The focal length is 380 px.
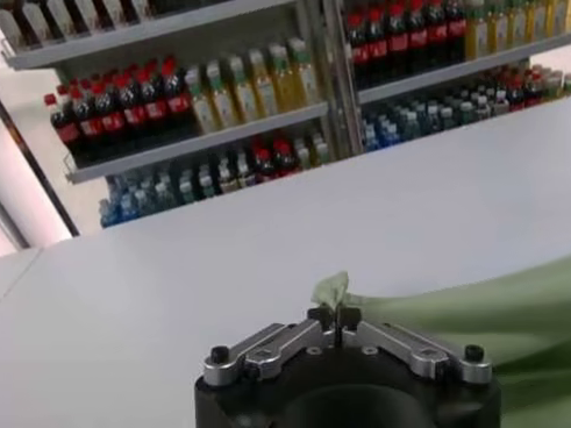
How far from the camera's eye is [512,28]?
4.194ft

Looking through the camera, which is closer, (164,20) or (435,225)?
(435,225)

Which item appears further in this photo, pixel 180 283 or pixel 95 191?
pixel 95 191

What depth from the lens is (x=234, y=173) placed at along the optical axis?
4.631 ft

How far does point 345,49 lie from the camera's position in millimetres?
1134

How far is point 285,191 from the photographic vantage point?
60.3 cm

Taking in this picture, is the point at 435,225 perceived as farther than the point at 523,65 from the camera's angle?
No

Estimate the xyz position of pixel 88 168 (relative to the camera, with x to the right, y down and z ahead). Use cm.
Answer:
(-63.4, -14.8, 128.3)

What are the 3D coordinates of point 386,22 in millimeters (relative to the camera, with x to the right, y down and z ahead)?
(335, -630, 1251)

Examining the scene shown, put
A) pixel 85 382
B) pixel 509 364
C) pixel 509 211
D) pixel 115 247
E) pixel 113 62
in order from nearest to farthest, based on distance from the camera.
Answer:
1. pixel 509 364
2. pixel 85 382
3. pixel 509 211
4. pixel 115 247
5. pixel 113 62

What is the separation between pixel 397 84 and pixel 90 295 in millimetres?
1153

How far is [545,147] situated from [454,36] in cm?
92.9

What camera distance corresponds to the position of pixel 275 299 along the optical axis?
1.300ft

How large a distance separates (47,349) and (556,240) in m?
0.54

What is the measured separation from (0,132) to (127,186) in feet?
2.55

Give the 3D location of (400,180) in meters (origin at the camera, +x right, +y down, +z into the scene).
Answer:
(0.166, -0.047, 0.542)

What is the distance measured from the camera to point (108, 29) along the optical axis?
3.827 ft

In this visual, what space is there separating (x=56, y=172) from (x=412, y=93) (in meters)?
1.62

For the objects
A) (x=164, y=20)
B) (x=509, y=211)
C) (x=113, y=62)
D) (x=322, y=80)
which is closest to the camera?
(x=509, y=211)

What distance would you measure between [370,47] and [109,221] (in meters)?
1.06

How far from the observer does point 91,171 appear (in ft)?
4.23

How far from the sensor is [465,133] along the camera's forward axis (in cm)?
62.5

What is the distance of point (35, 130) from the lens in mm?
1738
